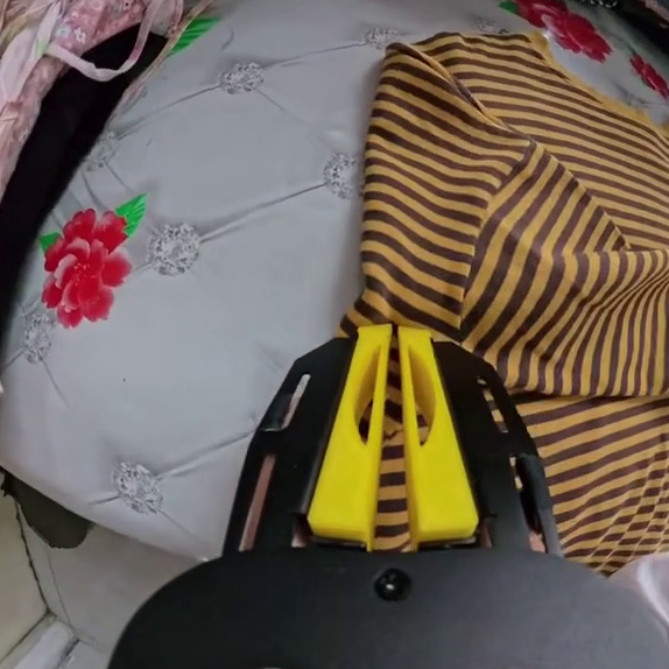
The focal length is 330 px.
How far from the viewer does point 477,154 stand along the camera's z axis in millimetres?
184

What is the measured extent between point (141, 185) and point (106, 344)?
0.339 ft

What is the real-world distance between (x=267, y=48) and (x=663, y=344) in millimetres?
392

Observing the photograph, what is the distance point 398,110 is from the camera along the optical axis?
18.8 centimetres

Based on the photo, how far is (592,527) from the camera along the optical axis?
16.6 cm

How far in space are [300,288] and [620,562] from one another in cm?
33.3

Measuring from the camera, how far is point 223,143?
0.193 metres

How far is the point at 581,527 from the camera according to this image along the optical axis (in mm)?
166

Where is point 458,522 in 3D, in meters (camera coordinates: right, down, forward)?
(0.024, 0.040, 0.058)

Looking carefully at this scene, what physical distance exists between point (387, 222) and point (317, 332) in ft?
0.245

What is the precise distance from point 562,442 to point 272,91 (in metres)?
0.312

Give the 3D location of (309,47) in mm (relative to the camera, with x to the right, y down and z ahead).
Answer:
(-31, -222, 200)

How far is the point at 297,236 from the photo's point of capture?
187 millimetres

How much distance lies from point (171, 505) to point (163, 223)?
6.60 inches

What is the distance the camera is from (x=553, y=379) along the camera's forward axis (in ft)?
0.561

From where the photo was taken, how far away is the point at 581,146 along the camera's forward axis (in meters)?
0.188

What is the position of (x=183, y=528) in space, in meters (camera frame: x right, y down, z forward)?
(-0.095, 0.114, 0.170)

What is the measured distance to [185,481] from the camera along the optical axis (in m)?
0.172
